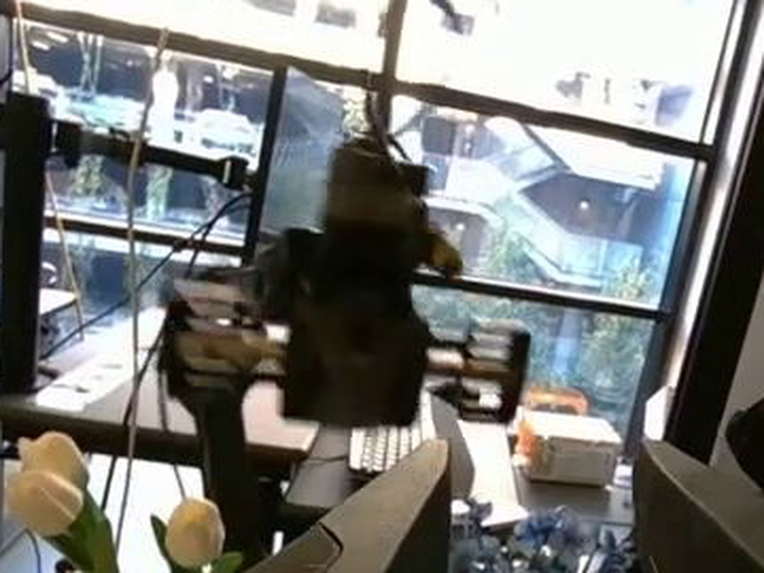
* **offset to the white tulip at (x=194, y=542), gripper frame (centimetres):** 18.0 to the left; 18.5 down; 23.8 forward
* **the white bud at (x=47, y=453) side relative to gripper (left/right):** left
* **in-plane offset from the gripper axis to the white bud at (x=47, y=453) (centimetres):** 29.0 to the left; 15.4 down
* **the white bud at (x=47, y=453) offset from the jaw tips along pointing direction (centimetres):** 28.9
